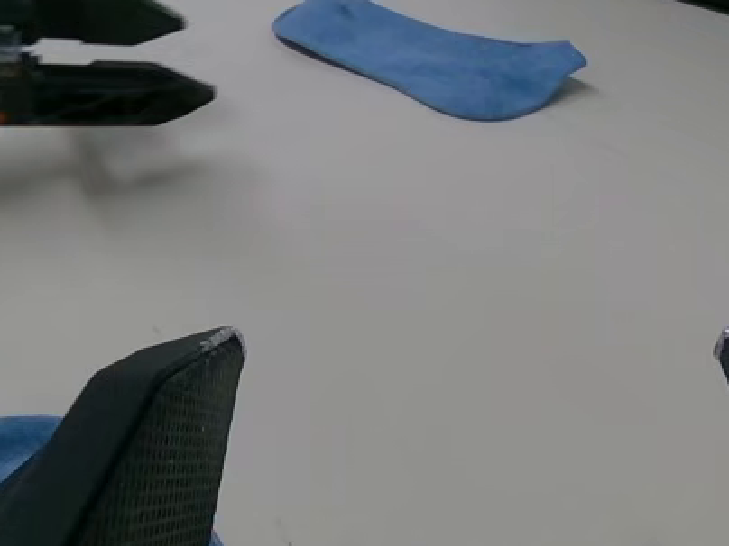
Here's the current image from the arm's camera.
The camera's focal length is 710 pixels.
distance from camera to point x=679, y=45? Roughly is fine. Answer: Roughly 16 inches.
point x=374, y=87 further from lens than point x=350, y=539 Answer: Yes.
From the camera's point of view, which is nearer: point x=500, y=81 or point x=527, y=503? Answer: Point x=527, y=503, by the look of it.
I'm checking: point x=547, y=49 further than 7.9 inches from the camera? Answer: Yes.
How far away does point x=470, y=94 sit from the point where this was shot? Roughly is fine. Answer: It's about 14 inches away.
